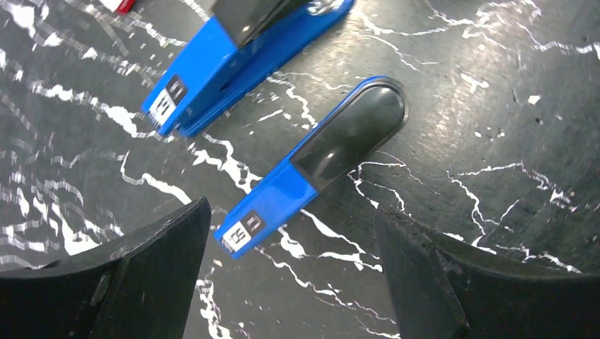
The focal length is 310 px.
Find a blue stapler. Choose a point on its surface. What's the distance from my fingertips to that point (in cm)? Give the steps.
Where the fingertips would meet: at (289, 208), depth ≈ 14.9 cm
Blue stapler: at (332, 141), depth ≈ 15.0 cm
Ahead = object depth - fingertip depth = 15.0 - 14.9 = 0.1 cm
Right of the fingertips ≈ 2.1 cm
Down from the fingertips ≈ -3.3 cm
Straight-line distance = √(ahead² + right² + down²) = √(0.1² + 2.1² + (-3.3)²) = 3.9 cm
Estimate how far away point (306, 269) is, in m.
0.23
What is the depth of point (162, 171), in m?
0.24
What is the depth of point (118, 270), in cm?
7.6
